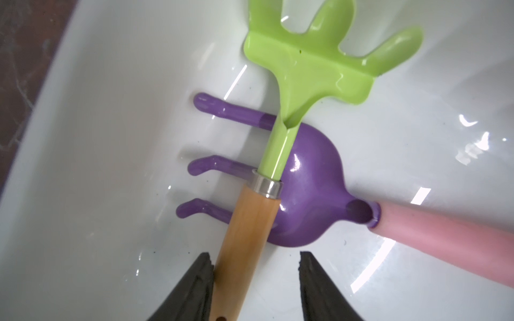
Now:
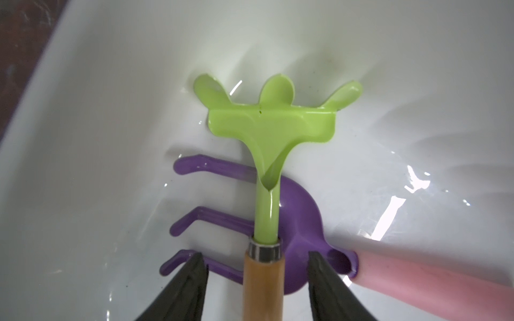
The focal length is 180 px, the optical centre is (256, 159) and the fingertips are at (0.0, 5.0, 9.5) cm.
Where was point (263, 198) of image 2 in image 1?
[279, 134]
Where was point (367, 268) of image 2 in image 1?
[391, 215]
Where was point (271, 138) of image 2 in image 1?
[303, 82]
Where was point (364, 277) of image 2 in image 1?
[387, 224]
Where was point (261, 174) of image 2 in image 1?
[283, 114]
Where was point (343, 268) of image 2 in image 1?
[363, 217]
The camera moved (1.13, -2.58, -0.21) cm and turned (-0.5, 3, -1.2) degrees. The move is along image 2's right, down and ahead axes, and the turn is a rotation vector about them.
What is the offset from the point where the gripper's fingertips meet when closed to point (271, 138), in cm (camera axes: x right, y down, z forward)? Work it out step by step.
In image 1: (303, 82)
Lens distortion: small
Corrected for the turn = (303, 82) rotated by (0.5, -3, 1.2) degrees = (295, 82)
Parallax in y = 82 - 138 = -56 px
Pixels from centre = 82 - 159 = -77 px
Depth = (focal length · move down - pixels from centre · move ahead) / parallax = (180 · (-2.58) - (-77) · (-0.21)) / (-56) = (-464.4 - 16.17) / (-56) = -480.57 / (-56) = 8.6 cm
Right of the camera = (x - centre x) · depth / focal length = (271 - 256) · 8.6 / 180 = 0.7 cm
Down from the camera = (y - centre y) · depth / focal length = (138 - 159) · 8.6 / 180 = -1.0 cm
From the fingertips = (right, down, depth) - fingertips = (0.7, -1.0, 8.6) - (0.0, 5.0, 9.5) = (0.7, -6.0, -0.9) cm
Between the fingers? no
